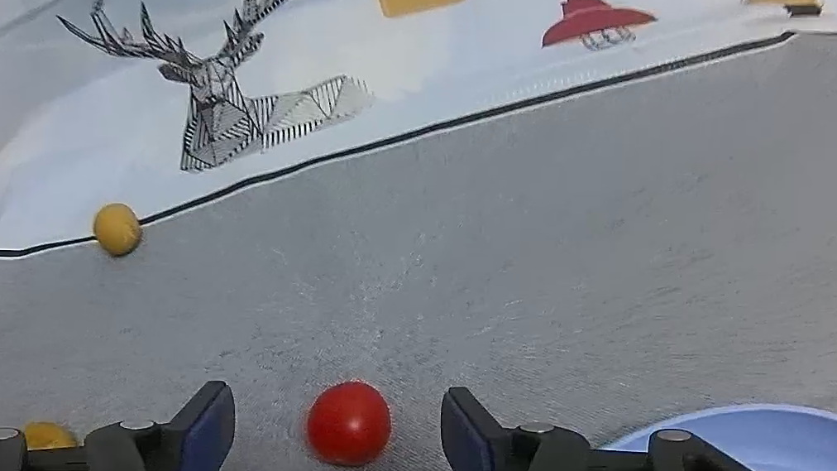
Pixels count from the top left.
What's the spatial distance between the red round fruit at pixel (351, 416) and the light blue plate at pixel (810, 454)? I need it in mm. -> 164 mm
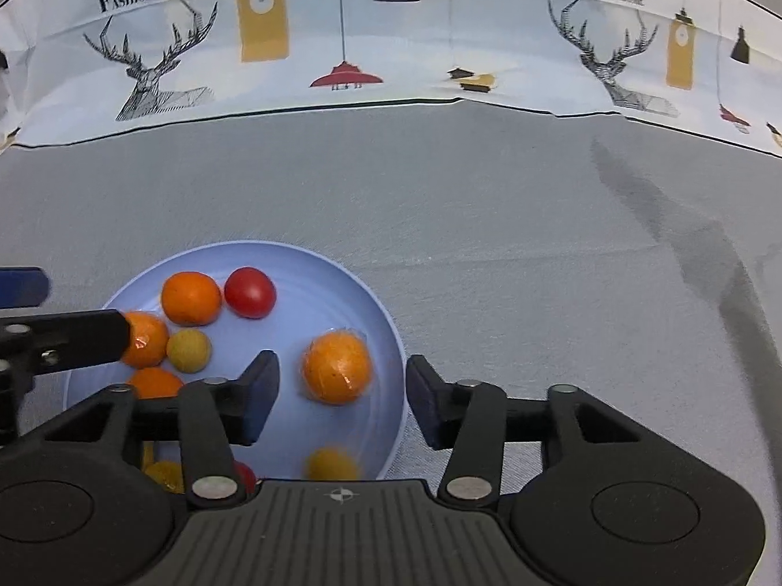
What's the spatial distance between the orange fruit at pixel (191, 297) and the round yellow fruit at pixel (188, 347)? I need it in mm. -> 30 mm
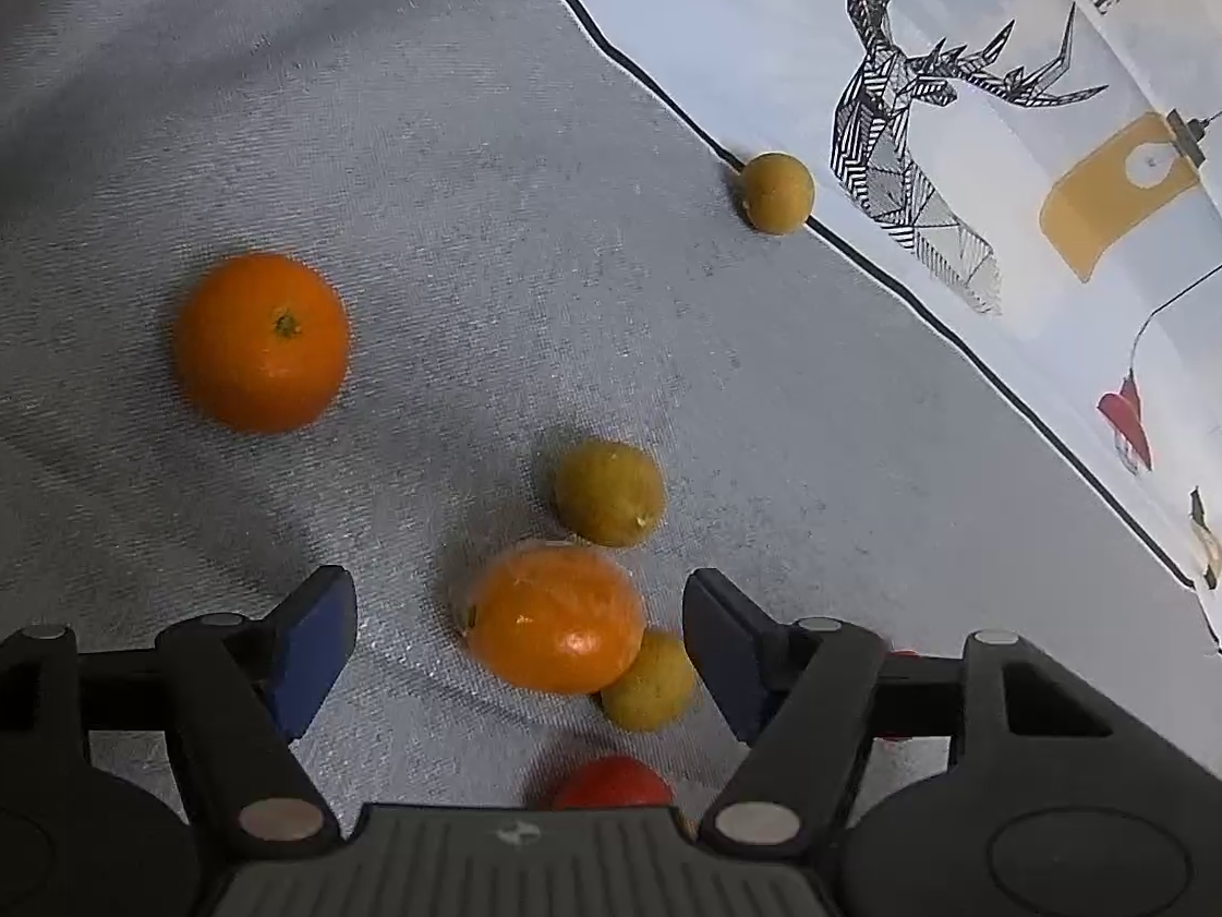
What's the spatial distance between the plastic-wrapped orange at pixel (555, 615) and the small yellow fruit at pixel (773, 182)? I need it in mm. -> 168 mm
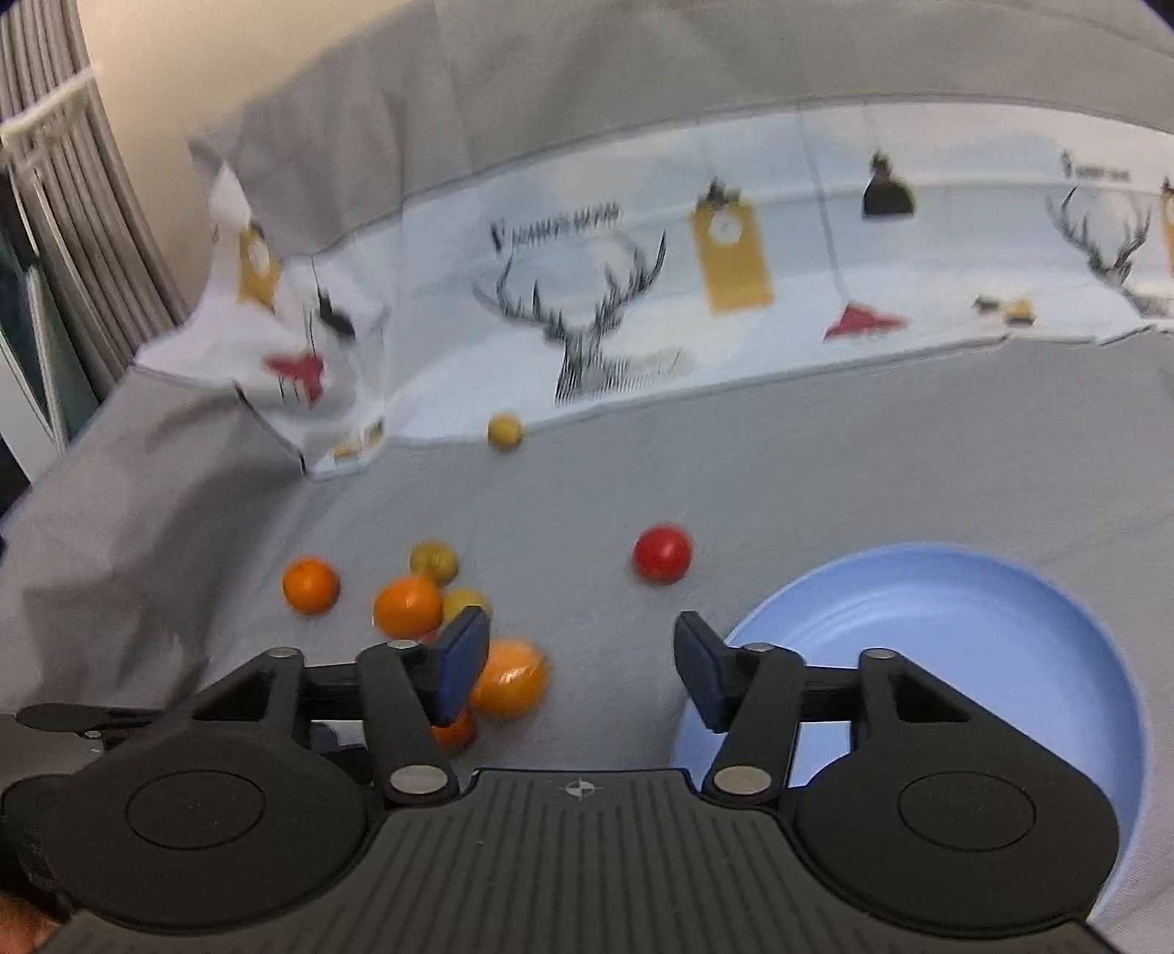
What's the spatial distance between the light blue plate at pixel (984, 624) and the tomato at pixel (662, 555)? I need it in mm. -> 172 mm
